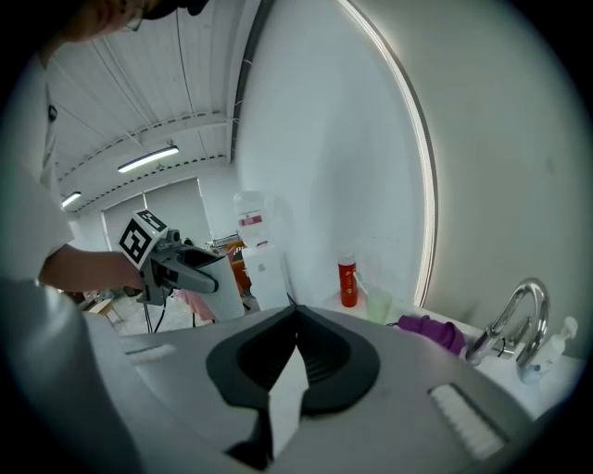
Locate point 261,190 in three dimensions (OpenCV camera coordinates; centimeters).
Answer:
(-40.4, -53.5, 154.8)

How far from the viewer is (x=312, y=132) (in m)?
0.530

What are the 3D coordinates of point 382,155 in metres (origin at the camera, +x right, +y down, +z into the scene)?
(0.234, -0.223, 0.315)

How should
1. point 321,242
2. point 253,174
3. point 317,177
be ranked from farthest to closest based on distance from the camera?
point 253,174
point 321,242
point 317,177

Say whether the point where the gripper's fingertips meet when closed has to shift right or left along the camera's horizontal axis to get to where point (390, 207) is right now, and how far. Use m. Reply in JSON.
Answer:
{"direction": "right", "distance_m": 0.270}

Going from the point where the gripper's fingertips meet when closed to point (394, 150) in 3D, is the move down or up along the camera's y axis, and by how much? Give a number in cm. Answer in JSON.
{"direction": "up", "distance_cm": 27.3}

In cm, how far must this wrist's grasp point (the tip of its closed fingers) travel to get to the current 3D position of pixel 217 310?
17.7

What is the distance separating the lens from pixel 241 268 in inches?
71.54

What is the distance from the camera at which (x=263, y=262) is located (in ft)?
3.838

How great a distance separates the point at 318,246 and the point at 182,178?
4.650 meters

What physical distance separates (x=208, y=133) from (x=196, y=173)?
1718 millimetres

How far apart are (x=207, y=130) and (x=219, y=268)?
3.281 meters

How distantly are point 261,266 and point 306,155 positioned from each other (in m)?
0.916

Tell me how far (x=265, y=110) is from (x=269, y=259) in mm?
1252

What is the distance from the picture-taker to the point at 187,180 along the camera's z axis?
3.410 meters

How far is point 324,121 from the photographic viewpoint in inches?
17.65

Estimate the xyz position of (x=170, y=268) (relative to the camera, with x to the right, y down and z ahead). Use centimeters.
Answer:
(-18.9, 4.9, 16.4)

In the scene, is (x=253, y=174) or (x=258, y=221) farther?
(x=253, y=174)

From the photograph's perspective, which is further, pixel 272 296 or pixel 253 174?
pixel 253 174

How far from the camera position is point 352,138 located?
377 millimetres

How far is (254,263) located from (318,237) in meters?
0.654

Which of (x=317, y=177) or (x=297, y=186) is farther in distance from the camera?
(x=297, y=186)

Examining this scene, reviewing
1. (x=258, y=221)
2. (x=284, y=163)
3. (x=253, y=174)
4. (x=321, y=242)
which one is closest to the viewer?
(x=321, y=242)

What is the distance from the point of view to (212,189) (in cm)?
370.0

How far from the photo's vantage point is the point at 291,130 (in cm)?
66.8

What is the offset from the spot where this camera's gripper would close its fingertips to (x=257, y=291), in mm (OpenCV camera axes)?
(-350, 442, 1083)

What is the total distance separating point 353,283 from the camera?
45.4 centimetres
